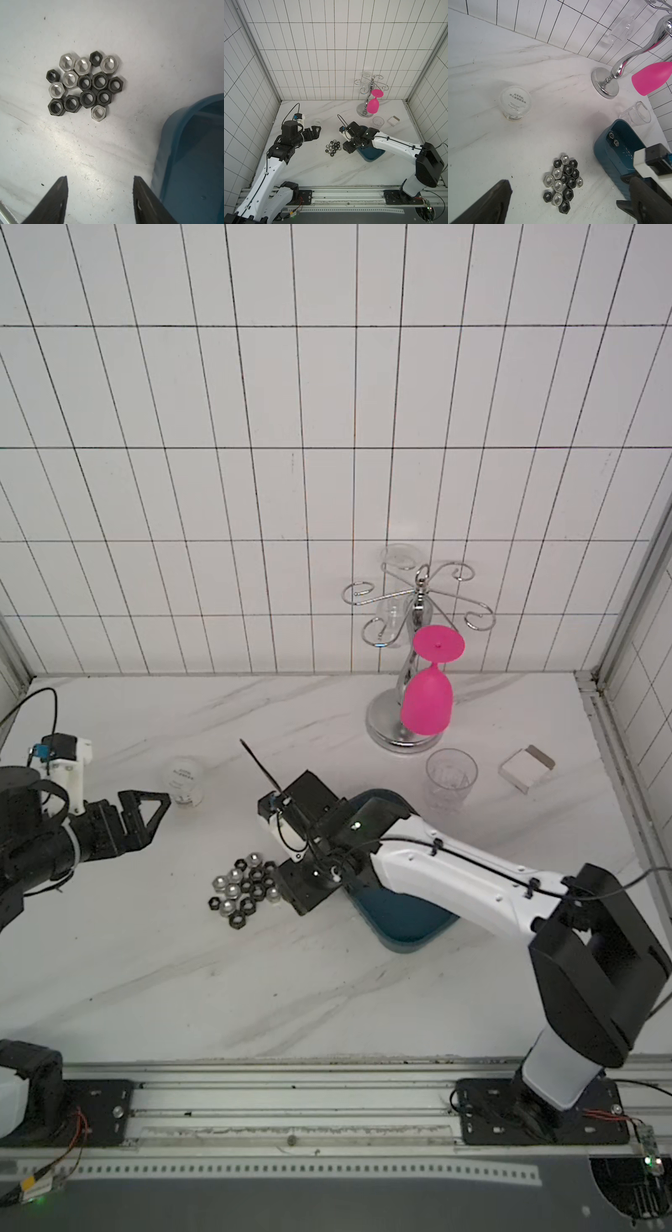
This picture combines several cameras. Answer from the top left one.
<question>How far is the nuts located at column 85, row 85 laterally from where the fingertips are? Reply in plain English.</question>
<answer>Centering the tool tip on the nuts located at column 85, row 85 calls for a sideways translation of 3 cm left.</answer>
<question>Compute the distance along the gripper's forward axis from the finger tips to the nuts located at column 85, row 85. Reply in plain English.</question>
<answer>The approach-axis offset between the TCP and the nuts located at column 85, row 85 is 12 cm.</answer>
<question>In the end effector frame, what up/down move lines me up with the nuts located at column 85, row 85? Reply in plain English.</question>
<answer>The end-effector-frame vertical offset from the gripper line to the nuts located at column 85, row 85 comes out to 4 cm up.</answer>
